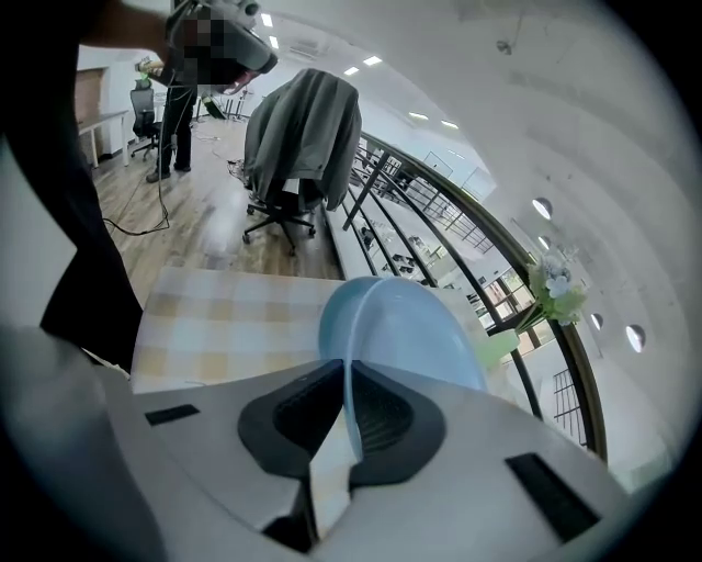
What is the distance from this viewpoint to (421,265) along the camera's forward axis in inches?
33.75

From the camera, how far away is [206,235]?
3.346ft

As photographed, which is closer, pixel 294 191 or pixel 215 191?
pixel 294 191

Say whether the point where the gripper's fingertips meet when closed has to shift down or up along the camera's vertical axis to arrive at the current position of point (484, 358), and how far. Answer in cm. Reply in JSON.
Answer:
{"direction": "down", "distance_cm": 13.3}

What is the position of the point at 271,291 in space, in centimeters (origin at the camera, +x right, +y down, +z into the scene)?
(-11.1, 1.6, 22.2)

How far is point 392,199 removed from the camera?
3654 millimetres

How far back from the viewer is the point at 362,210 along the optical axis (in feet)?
4.68

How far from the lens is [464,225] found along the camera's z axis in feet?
14.15

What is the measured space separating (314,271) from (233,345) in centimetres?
115.8

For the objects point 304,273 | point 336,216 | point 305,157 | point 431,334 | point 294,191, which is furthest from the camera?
point 336,216

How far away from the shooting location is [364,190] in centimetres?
138.1

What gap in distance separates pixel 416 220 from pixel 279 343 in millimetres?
4043

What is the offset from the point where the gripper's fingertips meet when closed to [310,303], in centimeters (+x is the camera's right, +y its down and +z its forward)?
(-5.0, -1.9, 13.4)

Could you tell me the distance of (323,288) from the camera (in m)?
0.27

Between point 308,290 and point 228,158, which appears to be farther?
point 228,158

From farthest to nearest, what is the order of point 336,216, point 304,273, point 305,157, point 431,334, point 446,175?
point 446,175 → point 336,216 → point 304,273 → point 305,157 → point 431,334

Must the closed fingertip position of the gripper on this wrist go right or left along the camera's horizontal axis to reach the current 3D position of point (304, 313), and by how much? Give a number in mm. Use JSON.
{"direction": "left", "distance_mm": 57}

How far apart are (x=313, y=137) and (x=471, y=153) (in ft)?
17.86

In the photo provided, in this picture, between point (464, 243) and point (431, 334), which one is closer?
point (431, 334)

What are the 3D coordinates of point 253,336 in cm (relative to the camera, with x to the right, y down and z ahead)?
(-11.4, 6.7, 17.6)

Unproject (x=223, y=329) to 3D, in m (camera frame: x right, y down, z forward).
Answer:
(-0.148, 0.058, 0.162)

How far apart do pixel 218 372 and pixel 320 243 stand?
1491 mm

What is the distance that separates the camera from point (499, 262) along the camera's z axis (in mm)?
4465

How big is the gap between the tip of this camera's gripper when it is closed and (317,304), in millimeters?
145

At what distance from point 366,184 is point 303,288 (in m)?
1.40

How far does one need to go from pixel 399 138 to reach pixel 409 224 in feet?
10.36

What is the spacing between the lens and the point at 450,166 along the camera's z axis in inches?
161.85
